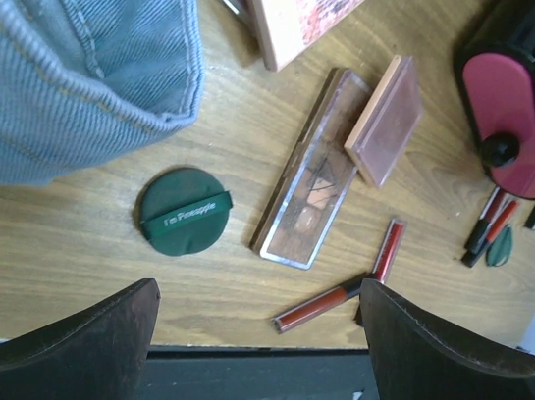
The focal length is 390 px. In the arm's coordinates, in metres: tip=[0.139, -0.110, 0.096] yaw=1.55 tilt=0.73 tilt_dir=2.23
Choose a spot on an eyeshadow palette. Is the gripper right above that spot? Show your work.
Eyeshadow palette: at (318, 174)
Going straight down, the gripper lands at: (180, 225)
Error right in the picture ≈ 0.097 m
Error up in the picture ≈ 0.012 m
Picture right, in the arm's axes = (cos(yaw), sin(yaw)) = (cos(1.55), sin(1.55)) = (0.021, 1.000)
Picture up, in the arm's axes = (-sin(yaw), cos(yaw)) = (-1.000, 0.021)
Move = error right × picture right + error up × picture up = 0.097 × (0.021, 1.000) + 0.012 × (-1.000, 0.021) = (-0.010, 0.097) m
New position = tip + move = (0.139, -0.110) + (-0.010, 0.097) = (0.129, -0.013) m
Length of the move = √((-0.010)² + 0.097²) = 0.098 m
Lined up (within 0.02 m)? 0.098 ≥ 0.02, so no
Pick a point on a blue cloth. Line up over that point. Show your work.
Blue cloth: at (70, 83)
Going straight down, the gripper lands at: (180, 225)
Error right in the picture ≈ -0.054 m
Error up in the picture ≈ 0.076 m
Picture right, in the arm's axes = (cos(yaw), sin(yaw)) = (cos(1.55), sin(1.55)) = (0.021, 1.000)
Picture up, in the arm's axes = (-sin(yaw), cos(yaw)) = (-1.000, 0.021)
Move = error right × picture right + error up × picture up = -0.054 × (0.021, 1.000) + 0.076 × (-1.000, 0.021) = (-0.077, -0.052) m
New position = tip + move = (0.139, -0.110) + (-0.077, -0.052) = (0.062, -0.162) m
Length of the move = √((-0.077)² + (-0.052)²) = 0.093 m
Lined up before moving (within 0.02 m)? 0.093 ≥ 0.02, so no
